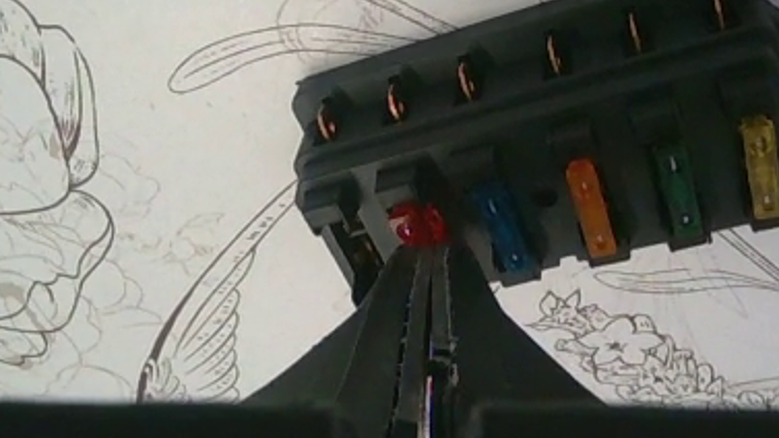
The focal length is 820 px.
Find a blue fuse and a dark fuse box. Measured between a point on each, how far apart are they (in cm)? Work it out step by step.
Blue fuse: at (496, 207), depth ≈ 14.7 cm
Dark fuse box: at (596, 124), depth ≈ 14.3 cm
Offset across the image ≈ 2.3 cm
Depth offset = 14.7 - 14.3 = 0.4 cm
Total distance = √(offset across the image² + depth offset²) = √(2.3² + 0.4²) = 2.3 cm
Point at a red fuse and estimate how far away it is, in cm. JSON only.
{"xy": [418, 224], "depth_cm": 14.8}
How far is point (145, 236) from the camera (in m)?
0.204
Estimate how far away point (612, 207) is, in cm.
14.8
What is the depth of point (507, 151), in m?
0.148
